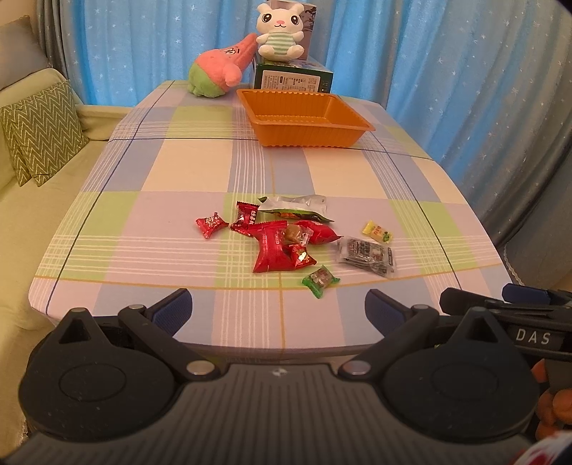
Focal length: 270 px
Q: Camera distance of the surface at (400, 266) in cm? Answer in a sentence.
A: It's roughly 37.1cm from the lens.
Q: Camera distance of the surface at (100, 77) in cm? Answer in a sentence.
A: It's roughly 100.6cm from the lens.
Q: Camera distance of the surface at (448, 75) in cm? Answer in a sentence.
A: It's roughly 75.5cm from the lens.
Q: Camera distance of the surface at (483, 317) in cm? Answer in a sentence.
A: It's roughly 7.1cm from the lens.
